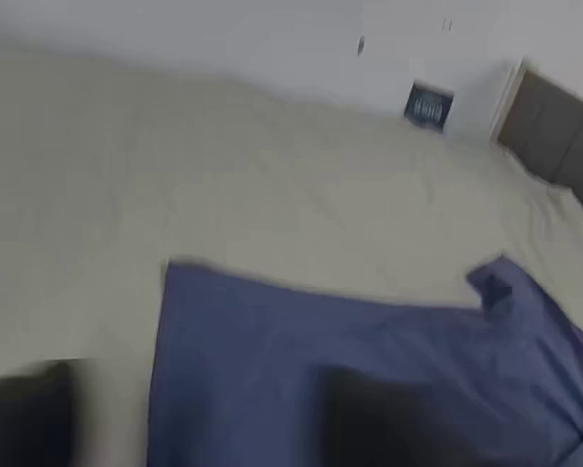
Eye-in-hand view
Find the depth of pixel (155,133). Answer in millimetres. 713 millimetres.
Depth of pixel (290,176) from the viewer? Answer in millimetres. 749 millimetres.
Can you tell me which is farther away, pixel (272,282) or pixel (181,68)? Pixel (181,68).
does the camera sit more than 200 millimetres from pixel (1,191)
(yes/no) Yes.
Straight-line distance, pixel (272,282) to pixel (290,176)? Answer in millimetres. 302 millimetres.
